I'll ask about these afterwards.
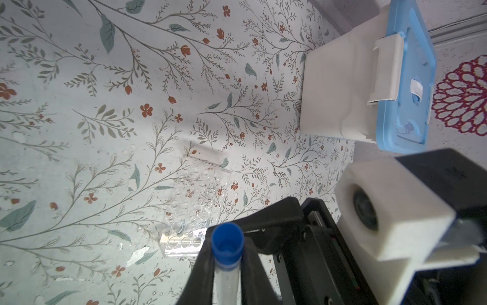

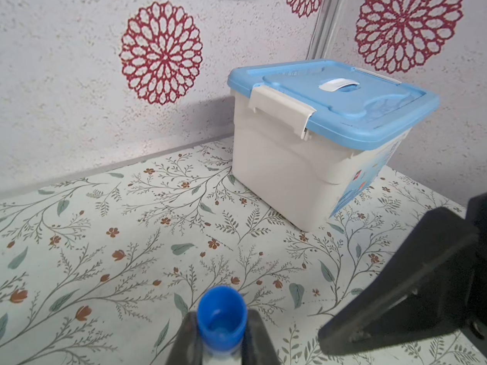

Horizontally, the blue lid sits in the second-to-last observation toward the right.
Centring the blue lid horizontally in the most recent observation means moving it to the left.
